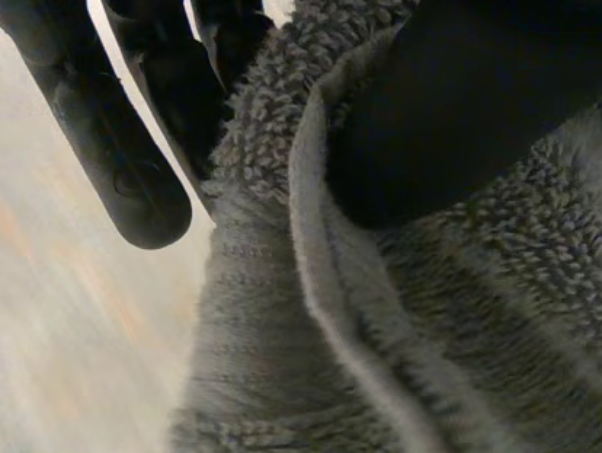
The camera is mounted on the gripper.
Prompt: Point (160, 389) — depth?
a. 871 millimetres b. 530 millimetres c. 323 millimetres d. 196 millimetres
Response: b

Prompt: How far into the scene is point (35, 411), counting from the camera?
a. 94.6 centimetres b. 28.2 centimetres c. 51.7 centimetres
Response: c

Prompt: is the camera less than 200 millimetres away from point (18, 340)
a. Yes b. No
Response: b

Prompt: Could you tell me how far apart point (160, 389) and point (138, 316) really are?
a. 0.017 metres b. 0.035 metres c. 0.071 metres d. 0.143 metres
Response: c

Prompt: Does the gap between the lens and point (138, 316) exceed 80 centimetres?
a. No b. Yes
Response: a

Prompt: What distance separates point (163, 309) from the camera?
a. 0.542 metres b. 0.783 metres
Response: a

